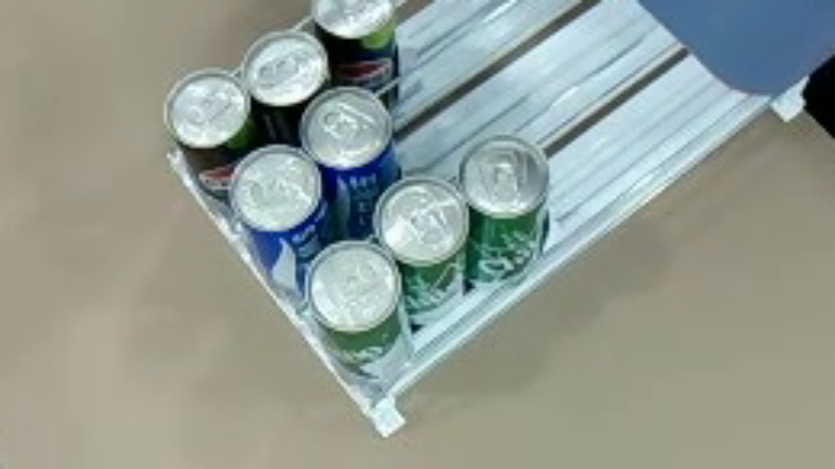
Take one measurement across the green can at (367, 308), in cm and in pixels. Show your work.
Physical size ≈ 5.0 cm
Edge pixels: (309, 308), (403, 308)
Size in pixels = 403 - 309 = 94 px
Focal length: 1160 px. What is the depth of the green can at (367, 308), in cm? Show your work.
Depth = focal length × physical size / size in pixels = 1160 × 5.0 / 94 = 61.7 cm
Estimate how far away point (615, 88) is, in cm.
80.4
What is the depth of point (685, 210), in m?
0.78
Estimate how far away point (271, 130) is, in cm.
71.5
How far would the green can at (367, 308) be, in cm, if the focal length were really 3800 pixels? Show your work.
Depth = focal length × physical size / size in pixels = 3800 × 5.0 / 94 = 202.1 cm
